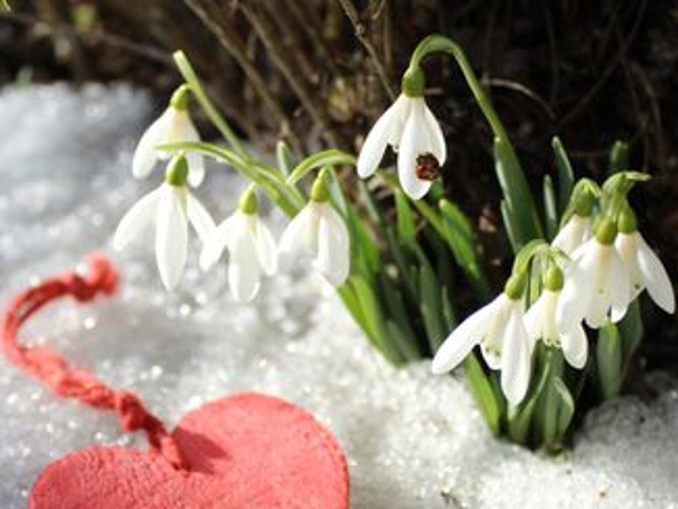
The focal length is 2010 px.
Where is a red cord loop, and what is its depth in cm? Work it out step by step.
Position in the image: (63, 368)
Opposite edges: (30, 287), (179, 468)
Span in pixels = √((179 - 30)² + (468 - 287)²) = 234 px
Real span ≈ 5.2 cm
Distance = focal length × real span / span in pixels = 2010 × 5.2 / 234 = 44.7 cm
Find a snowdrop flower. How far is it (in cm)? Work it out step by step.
Position in the image: (167, 221)
Opposite edges: (163, 283), (179, 154)
Span in pixels = √((179 - 163)² + (283 - 154)²) = 130 px
Real span ≈ 2.5 cm
Distance = focal length × real span / span in pixels = 2010 × 2.5 / 130 = 38.7 cm
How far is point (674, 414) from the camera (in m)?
0.436
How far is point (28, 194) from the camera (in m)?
0.516
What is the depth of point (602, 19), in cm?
44.7
